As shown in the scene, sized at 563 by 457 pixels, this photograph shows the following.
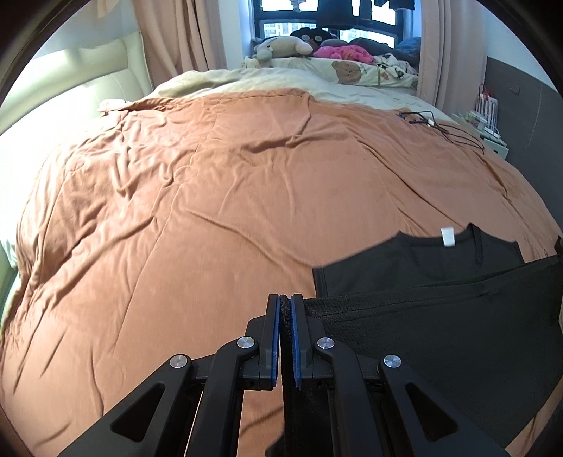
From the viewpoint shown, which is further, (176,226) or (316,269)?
(176,226)

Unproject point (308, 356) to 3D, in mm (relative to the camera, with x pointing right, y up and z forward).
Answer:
(9, -41, 70)

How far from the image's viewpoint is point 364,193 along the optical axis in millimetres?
339

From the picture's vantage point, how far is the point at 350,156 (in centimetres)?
41.0

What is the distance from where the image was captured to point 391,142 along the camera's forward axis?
0.444 meters

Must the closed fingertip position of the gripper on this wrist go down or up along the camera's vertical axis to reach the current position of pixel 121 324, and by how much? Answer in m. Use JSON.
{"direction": "down", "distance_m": 0.068}

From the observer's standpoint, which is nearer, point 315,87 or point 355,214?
point 355,214

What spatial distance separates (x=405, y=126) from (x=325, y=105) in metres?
0.267

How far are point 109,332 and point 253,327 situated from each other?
0.241 metres

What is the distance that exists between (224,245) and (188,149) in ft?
0.982

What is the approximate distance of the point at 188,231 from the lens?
0.300 meters

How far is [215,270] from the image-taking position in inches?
9.95

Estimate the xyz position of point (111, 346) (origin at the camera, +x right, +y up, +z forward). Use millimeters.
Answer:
(-209, -127, 178)

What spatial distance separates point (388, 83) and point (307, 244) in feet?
5.078

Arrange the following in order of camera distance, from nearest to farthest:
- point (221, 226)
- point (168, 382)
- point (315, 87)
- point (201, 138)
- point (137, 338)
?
point (168, 382), point (137, 338), point (221, 226), point (201, 138), point (315, 87)

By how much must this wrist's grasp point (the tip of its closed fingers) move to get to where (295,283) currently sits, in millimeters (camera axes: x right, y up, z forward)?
(14, -11, 106)

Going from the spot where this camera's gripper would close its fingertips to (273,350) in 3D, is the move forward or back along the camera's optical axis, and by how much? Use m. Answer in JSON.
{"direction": "back", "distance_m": 0.055}

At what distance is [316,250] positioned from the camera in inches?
10.48

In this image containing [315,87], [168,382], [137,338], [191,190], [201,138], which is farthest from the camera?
[315,87]

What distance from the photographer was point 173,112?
1.903 ft

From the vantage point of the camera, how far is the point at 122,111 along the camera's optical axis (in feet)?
1.498

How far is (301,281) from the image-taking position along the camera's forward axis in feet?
0.781

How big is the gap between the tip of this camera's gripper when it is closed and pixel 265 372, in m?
0.067

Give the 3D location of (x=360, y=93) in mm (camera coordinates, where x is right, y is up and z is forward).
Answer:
(411, 792, 890)

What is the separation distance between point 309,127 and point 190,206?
0.369 m

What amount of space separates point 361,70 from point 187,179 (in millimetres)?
1406

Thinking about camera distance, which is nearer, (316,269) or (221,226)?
(316,269)
